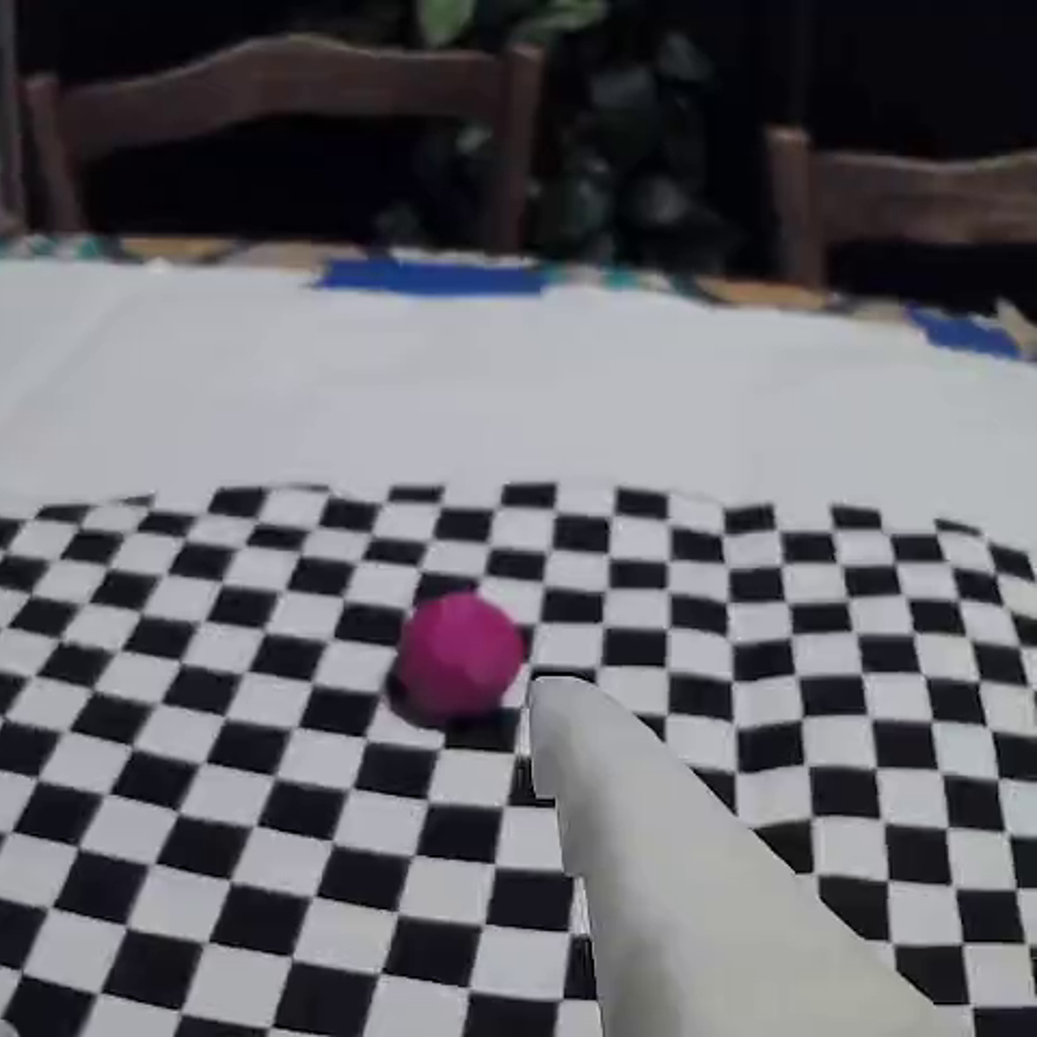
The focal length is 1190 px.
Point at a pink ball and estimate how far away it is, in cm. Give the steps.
Pixel: (459, 649)
Opposite edges: (423, 711), (489, 605)
Size in pixels = √((489 - 423)² + (711 - 605)²) = 125 px
Actual size ≈ 3.4 cm
Distance = focal length · actual size / size in pixels = 1190 · 3.4 / 125 = 32.4 cm
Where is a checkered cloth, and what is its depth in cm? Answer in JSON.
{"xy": [195, 830], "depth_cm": 28.3}
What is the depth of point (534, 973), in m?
0.248
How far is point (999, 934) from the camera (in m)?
0.245
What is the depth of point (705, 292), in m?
0.588
